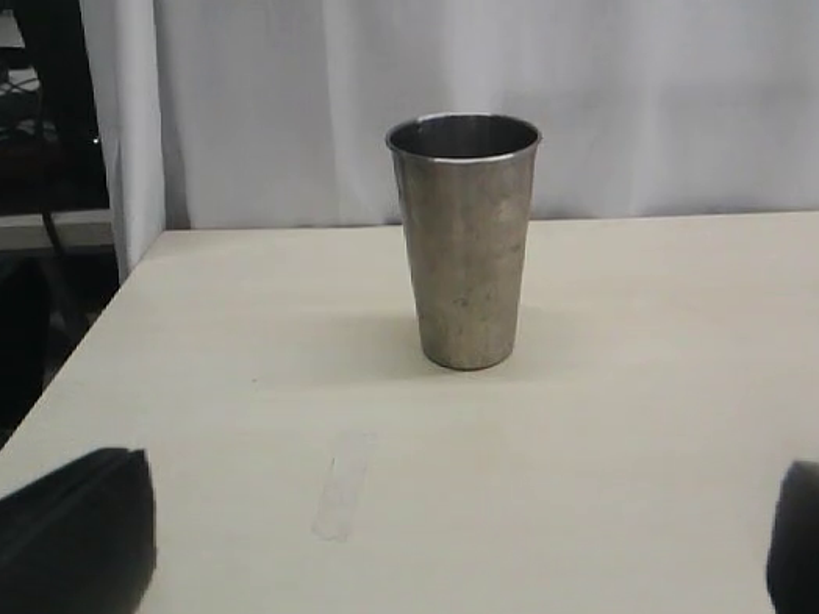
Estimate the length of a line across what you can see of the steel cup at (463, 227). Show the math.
Physical size: about 15.9 cm
Endpoints: (463, 114), (463, 371)
Size in pixels = 371 - 114 = 257 px
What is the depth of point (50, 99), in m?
0.761
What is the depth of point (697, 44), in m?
0.619
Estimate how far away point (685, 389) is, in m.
0.459
